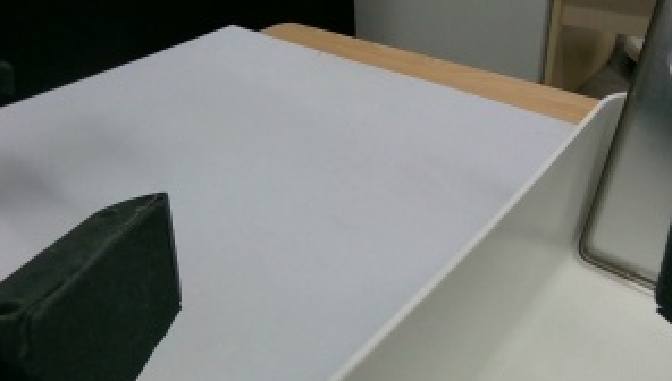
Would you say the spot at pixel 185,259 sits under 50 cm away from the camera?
yes
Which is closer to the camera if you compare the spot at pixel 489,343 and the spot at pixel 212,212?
the spot at pixel 489,343
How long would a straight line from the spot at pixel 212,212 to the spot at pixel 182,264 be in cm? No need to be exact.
~5 cm
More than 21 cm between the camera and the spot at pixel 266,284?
yes
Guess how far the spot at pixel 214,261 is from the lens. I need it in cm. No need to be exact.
~33 cm
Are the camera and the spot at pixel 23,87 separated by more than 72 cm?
yes
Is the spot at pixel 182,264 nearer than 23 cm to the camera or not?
no
